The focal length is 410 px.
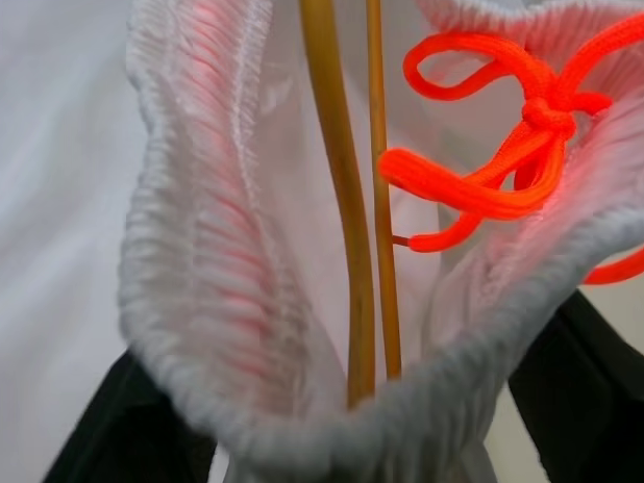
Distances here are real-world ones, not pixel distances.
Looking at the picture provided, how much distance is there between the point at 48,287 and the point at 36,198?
0.03m

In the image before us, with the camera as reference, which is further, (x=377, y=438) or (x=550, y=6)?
(x=550, y=6)

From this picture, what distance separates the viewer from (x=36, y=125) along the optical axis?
14.7 centimetres

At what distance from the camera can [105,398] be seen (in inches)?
2.47

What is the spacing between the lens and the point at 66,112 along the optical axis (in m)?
0.15

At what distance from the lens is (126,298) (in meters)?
0.07

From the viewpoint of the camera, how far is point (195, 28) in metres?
0.08

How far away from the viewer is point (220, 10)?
3.37 inches

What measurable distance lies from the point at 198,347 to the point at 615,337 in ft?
0.22

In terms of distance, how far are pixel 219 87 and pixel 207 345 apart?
0.162ft

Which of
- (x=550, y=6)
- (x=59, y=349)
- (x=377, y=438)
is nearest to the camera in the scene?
(x=377, y=438)

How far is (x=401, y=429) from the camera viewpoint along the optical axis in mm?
61

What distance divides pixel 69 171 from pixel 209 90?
98 mm

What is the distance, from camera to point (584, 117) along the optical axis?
0.08 metres

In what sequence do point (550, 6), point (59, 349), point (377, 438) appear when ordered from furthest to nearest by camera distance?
point (59, 349), point (550, 6), point (377, 438)

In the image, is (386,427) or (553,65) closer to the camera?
(386,427)

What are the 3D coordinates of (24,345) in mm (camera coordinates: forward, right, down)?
(138, -101, 35)

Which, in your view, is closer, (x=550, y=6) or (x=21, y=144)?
(x=550, y=6)

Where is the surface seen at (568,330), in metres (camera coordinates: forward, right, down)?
(0.066, 0.040, 0.014)

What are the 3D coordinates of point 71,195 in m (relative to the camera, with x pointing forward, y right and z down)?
(0.147, -0.091, -0.017)

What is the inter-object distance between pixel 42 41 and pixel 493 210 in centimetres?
17.1

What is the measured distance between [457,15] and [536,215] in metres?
0.05

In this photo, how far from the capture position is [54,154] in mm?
147
